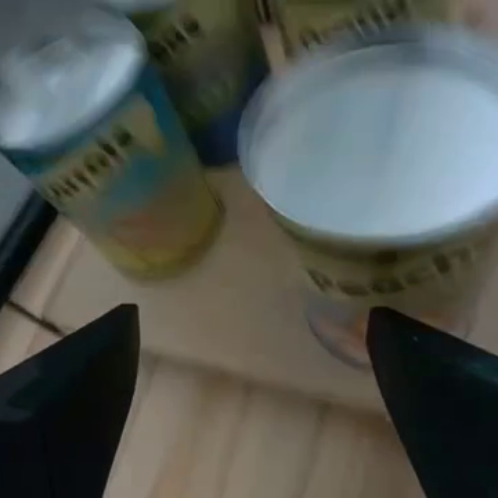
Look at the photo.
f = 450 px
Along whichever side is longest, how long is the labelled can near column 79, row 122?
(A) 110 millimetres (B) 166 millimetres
A
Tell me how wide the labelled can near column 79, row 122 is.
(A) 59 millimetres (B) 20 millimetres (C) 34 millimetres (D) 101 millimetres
A
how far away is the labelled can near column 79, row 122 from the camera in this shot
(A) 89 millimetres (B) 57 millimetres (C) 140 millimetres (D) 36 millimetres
C
